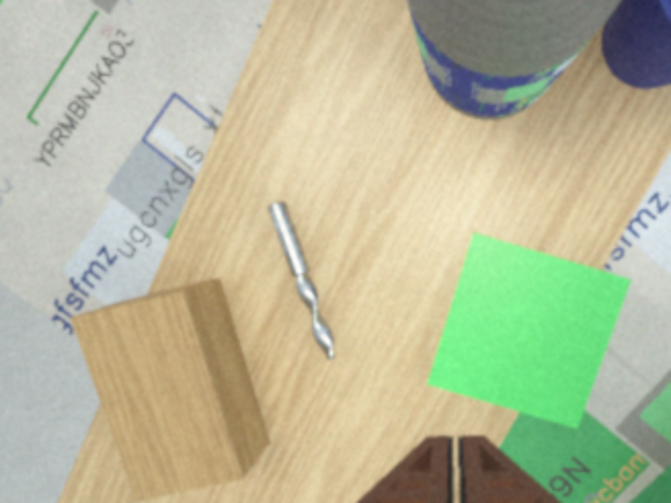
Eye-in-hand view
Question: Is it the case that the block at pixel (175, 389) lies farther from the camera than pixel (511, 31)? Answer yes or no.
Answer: Yes.

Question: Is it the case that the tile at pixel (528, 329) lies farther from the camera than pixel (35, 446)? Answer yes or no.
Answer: No.

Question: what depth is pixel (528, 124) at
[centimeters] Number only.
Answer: 27.8

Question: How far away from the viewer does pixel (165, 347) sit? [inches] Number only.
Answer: 11.1

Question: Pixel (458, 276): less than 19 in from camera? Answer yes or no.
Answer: Yes.

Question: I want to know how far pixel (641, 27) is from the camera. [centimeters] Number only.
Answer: 19.6

